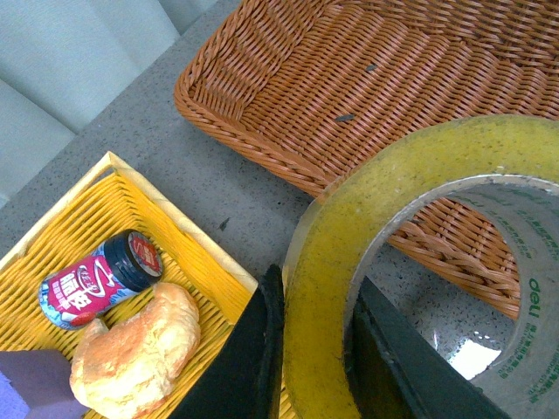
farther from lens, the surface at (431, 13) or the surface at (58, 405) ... The surface at (431, 13).
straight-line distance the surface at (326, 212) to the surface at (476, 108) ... 26 centimeters.
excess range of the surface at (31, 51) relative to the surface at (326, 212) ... 23 centimeters.
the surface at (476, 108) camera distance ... 28 centimeters.
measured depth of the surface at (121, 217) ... 30 centimeters.
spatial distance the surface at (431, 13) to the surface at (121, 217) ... 32 centimeters.
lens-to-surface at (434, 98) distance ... 29 centimeters.
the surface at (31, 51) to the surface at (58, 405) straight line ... 30 centimeters.
